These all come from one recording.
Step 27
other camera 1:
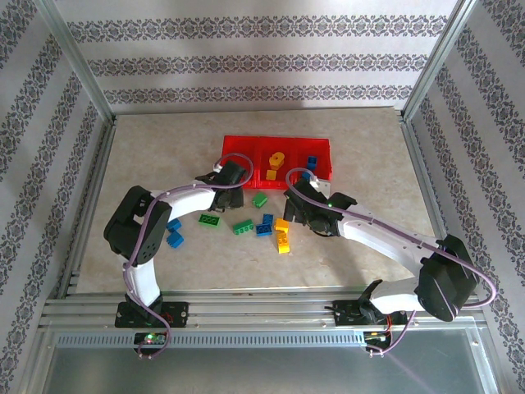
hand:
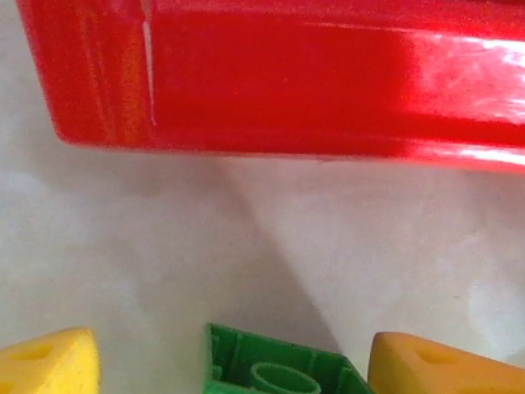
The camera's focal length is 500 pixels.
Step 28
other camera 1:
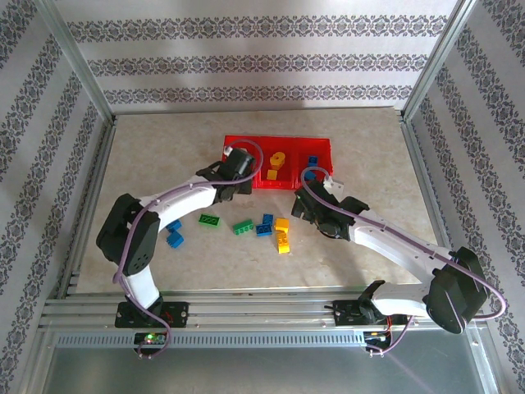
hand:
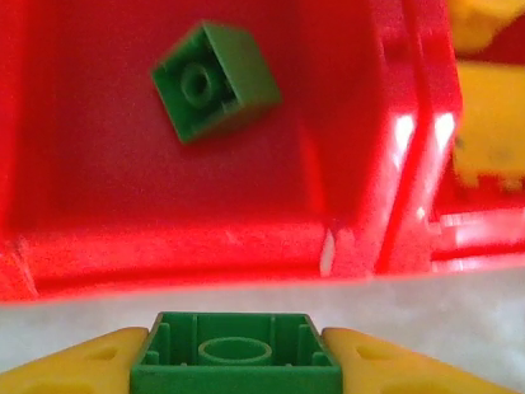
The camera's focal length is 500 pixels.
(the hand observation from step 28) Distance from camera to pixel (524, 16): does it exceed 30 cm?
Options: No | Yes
No
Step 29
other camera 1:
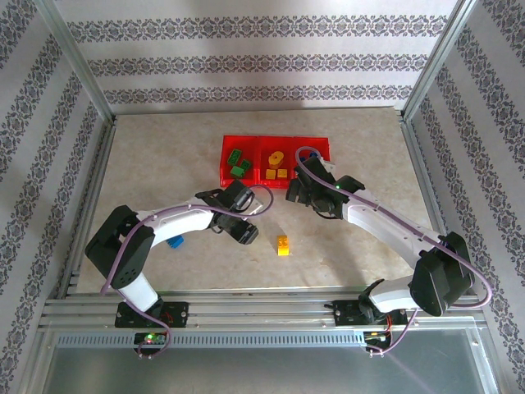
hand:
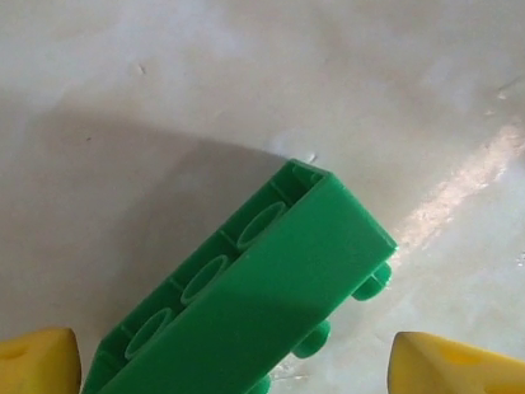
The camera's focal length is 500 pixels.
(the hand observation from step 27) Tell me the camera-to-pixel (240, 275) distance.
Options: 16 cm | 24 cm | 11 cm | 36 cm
11 cm
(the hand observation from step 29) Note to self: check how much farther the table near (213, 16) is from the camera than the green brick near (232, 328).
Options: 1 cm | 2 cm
2 cm
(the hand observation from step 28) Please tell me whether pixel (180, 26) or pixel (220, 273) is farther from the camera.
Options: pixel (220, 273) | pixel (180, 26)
pixel (180, 26)
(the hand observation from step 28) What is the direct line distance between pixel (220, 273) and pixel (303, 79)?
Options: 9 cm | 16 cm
9 cm
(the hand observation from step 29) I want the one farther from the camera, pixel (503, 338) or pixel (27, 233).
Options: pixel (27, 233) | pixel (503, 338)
pixel (503, 338)
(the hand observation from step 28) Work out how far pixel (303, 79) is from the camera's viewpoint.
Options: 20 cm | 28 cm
20 cm
